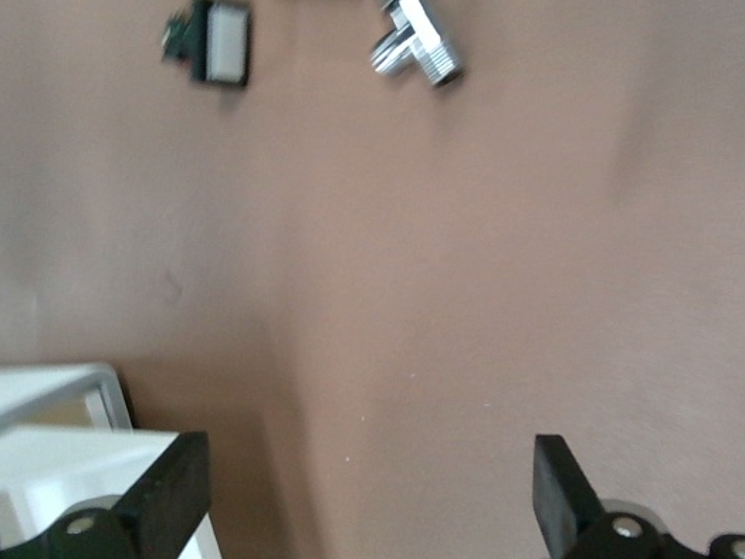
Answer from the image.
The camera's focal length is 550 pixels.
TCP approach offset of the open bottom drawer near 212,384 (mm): not in the image
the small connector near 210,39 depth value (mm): 315
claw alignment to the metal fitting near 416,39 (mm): 15 right, 159 up
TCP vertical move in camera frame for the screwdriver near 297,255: not in frame
